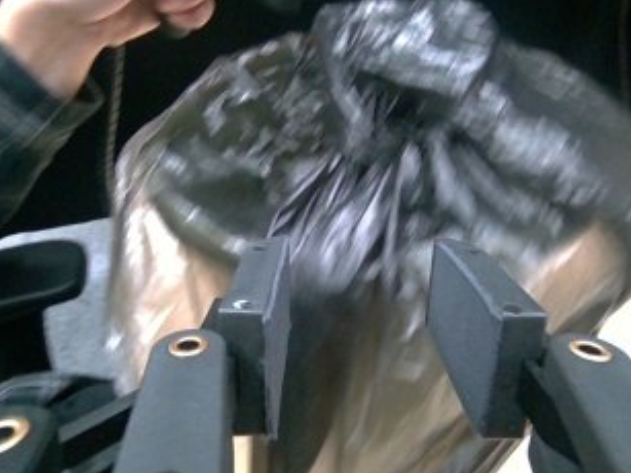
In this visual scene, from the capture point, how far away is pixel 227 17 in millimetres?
1075

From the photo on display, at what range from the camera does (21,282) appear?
428mm

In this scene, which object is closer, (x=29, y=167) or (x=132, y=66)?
(x=29, y=167)

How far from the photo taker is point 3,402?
40.9cm

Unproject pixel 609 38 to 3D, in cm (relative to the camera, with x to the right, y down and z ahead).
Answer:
(92.3, -62.3, 139.6)

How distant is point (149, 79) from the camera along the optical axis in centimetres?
110.6

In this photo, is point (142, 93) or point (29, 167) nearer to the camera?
point (29, 167)

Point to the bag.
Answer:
(416, 124)

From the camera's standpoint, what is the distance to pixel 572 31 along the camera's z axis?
1438mm

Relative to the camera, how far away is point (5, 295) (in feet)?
1.365

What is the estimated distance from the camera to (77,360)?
1191 mm

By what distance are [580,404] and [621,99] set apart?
1.836 meters

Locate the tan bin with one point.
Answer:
(179, 301)

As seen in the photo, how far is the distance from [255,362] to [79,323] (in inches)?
55.59

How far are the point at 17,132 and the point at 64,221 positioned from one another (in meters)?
1.087

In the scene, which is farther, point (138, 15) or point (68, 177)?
point (68, 177)

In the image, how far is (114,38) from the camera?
30.2 cm

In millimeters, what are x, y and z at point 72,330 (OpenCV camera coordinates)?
(-697, 269, 1272)
